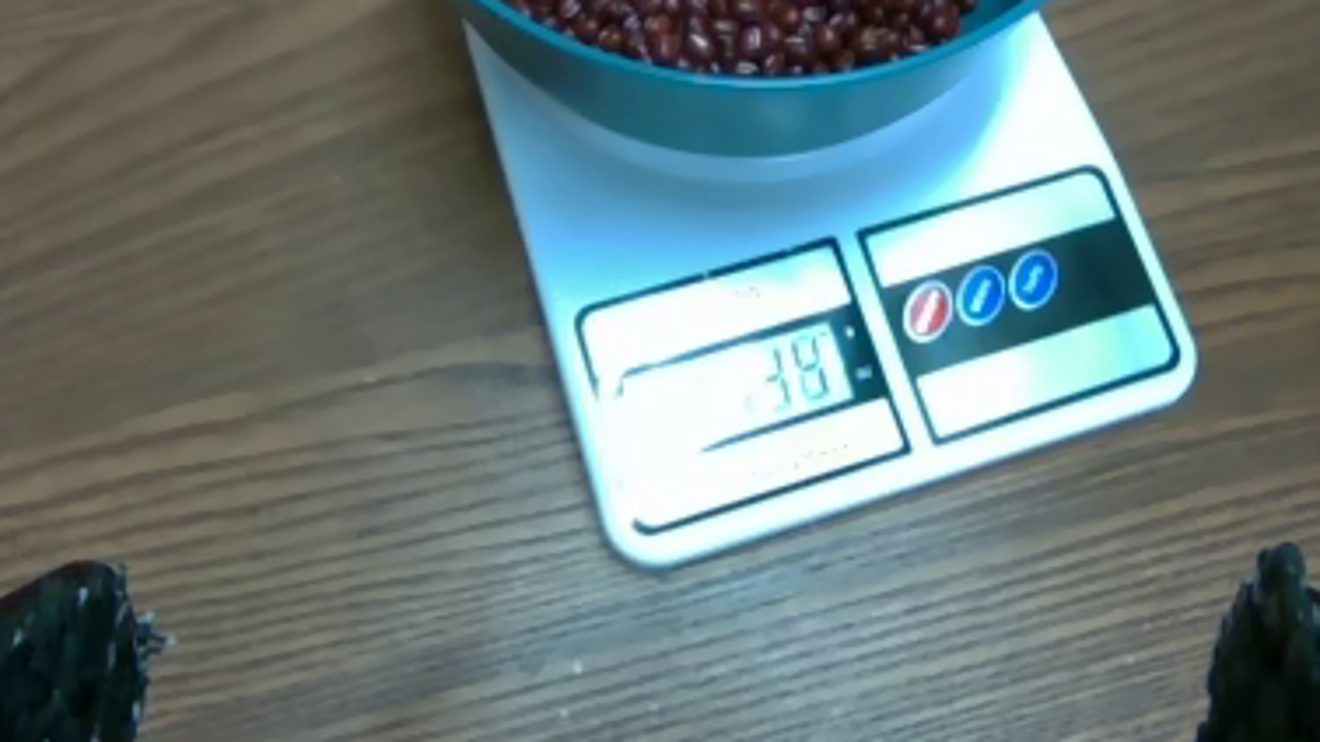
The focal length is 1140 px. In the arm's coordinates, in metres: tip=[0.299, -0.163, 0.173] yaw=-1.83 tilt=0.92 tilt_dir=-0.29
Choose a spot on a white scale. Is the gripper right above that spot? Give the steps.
White scale: at (870, 313)
Going straight down, the gripper lands at: (655, 732)
Gap right in the image ≈ 0.050 m
Gap up in the image ≈ 0.094 m
Image right, in the arm's axes = (cos(yaw), sin(yaw)) = (cos(-1.83), sin(-1.83)) = (-0.256, -0.967)
Image up, in the arm's axes = (-sin(yaw), cos(yaw)) = (0.967, -0.256)
Move = gap right × image right + gap up × image up = 0.050 × (-0.256, -0.967) + 0.094 × (0.967, -0.256) = (0.078, -0.072) m
Target = tip + move = (0.299, -0.163) + (0.078, -0.072) = (0.377, -0.235) m
Distance to move = √(0.078² + (-0.072)²) = 0.106 m
Lined up (within 0.02 m)? 0.106 ≥ 0.02, so no
